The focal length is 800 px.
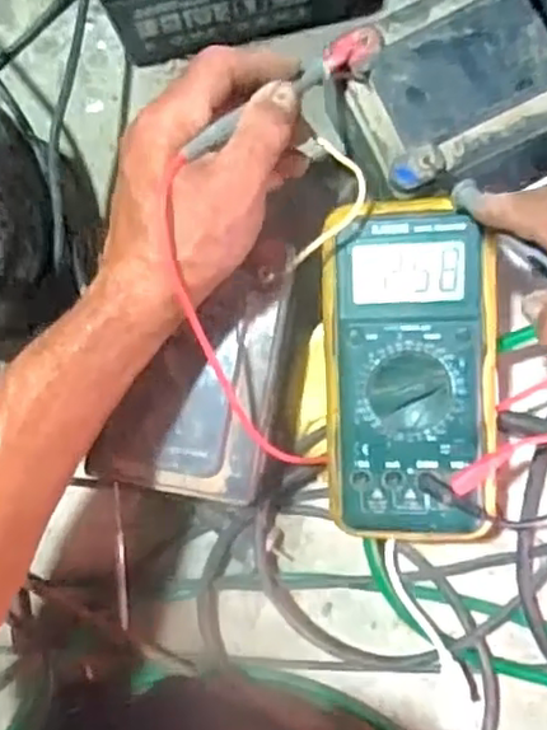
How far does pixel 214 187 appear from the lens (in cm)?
36.4

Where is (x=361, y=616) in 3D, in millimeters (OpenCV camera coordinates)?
(58, 165, 528)

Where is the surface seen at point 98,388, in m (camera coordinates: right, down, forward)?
(-0.080, 0.011, 0.364)

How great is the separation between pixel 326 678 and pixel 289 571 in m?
0.074

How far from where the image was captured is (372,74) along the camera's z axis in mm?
450

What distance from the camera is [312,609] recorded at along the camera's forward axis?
0.532m

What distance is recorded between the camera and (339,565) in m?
0.528

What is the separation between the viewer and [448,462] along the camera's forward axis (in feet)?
1.470

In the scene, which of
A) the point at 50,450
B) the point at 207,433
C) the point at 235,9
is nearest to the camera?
the point at 50,450

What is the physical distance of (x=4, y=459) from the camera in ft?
1.096

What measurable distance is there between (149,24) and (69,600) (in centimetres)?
38.2

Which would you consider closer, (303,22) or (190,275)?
(190,275)

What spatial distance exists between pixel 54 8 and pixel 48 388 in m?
0.344

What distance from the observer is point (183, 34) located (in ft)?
1.709

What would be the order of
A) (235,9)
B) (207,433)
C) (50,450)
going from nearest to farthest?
(50,450) → (207,433) → (235,9)

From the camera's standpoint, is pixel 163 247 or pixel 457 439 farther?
pixel 457 439

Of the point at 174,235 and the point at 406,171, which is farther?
the point at 406,171

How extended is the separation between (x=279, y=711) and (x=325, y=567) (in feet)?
0.328

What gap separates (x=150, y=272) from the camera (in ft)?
1.212

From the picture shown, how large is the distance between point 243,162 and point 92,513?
0.930 ft

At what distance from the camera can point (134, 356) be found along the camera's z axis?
37.6cm

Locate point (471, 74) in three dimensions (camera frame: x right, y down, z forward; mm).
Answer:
(107, -158, 445)

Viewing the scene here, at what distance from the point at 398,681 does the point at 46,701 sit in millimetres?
236
